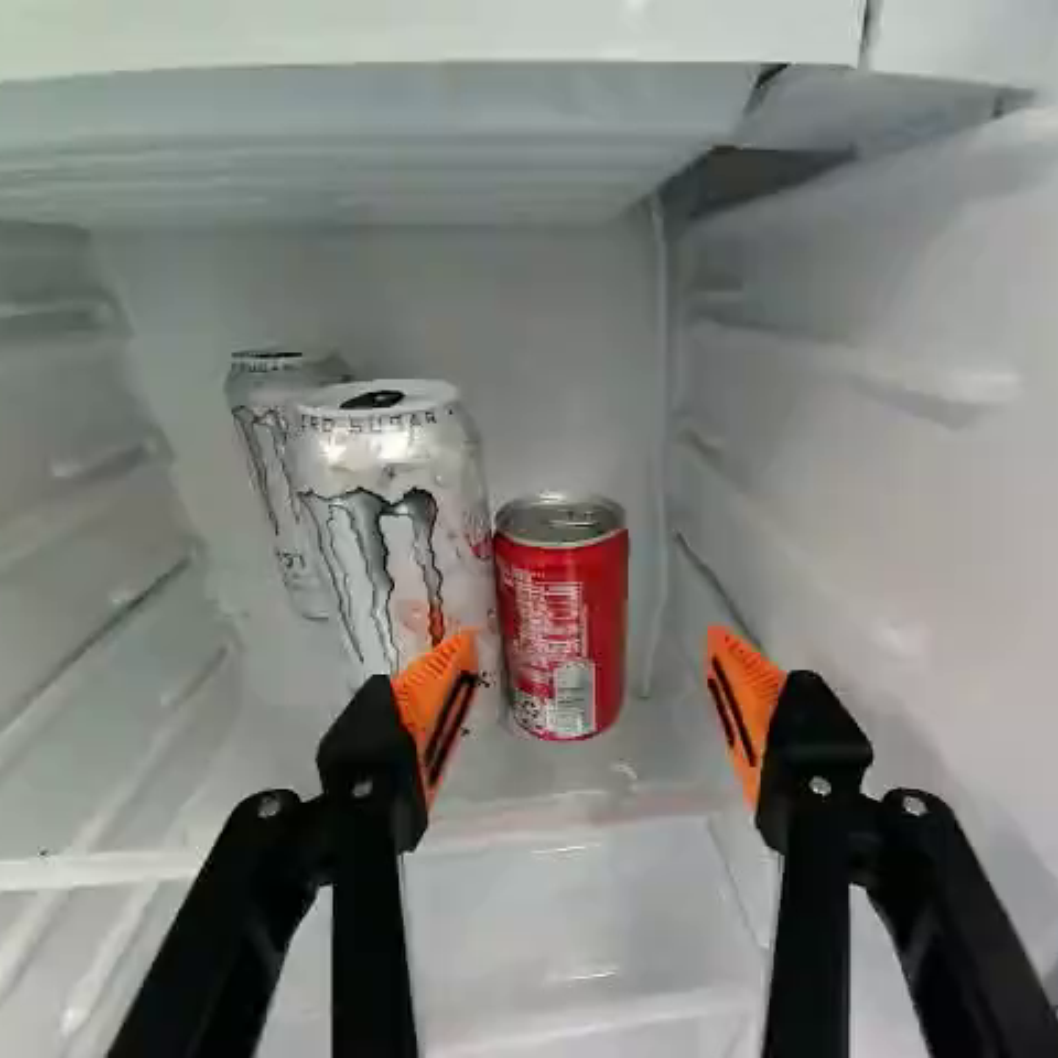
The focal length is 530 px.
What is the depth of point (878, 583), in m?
0.193
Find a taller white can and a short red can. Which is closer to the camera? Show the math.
Taller white can: at (391, 532), depth ≈ 17.3 cm
Short red can: at (560, 618), depth ≈ 21.1 cm
Depths: 17.3 < 21.1
Answer: taller white can
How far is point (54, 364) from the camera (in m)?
0.290
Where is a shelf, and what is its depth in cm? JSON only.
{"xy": [305, 168], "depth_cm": 18.1}
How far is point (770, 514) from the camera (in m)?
0.272
